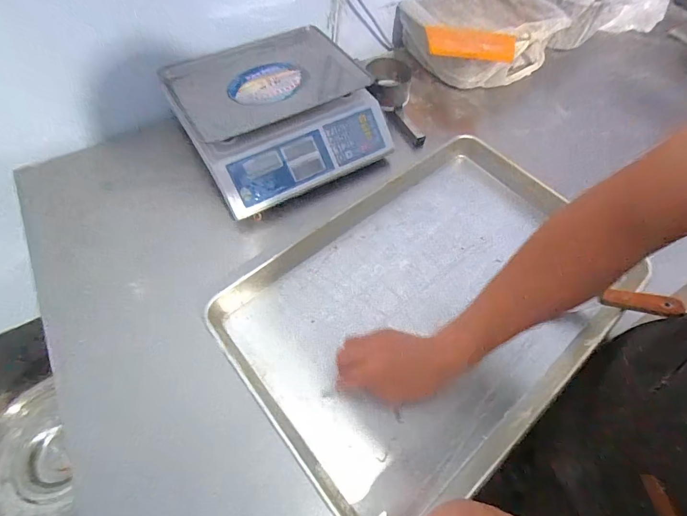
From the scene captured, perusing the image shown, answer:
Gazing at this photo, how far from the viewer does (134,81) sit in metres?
0.687

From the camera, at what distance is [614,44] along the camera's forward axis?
3.316ft

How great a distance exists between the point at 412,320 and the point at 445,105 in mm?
550

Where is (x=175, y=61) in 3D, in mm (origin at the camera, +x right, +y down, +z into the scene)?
(-310, -362, 669)

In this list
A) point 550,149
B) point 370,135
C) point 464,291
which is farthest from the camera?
point 550,149

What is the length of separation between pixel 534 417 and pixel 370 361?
0.224 m

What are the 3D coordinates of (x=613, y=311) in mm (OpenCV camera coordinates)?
(403, 80, 542)

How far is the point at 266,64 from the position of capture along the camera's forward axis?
2.322 feet

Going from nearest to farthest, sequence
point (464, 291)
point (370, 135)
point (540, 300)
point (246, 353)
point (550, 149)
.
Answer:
point (540, 300)
point (246, 353)
point (464, 291)
point (370, 135)
point (550, 149)

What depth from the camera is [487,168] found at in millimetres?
713

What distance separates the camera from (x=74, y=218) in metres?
0.616

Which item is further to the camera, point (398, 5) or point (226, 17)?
point (398, 5)

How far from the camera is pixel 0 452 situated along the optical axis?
2.593 feet

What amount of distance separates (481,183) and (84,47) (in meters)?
0.746

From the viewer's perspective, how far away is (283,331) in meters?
0.545

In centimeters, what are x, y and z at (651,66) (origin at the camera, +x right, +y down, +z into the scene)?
(82.9, -51.5, 97.7)

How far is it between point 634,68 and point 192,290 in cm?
123.8

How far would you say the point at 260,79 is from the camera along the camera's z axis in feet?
2.209

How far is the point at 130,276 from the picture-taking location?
588mm

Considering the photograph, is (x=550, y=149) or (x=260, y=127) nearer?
(x=260, y=127)

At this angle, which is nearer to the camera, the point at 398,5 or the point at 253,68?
the point at 253,68

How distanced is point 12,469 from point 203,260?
2.205 feet

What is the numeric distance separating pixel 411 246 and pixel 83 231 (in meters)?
0.556
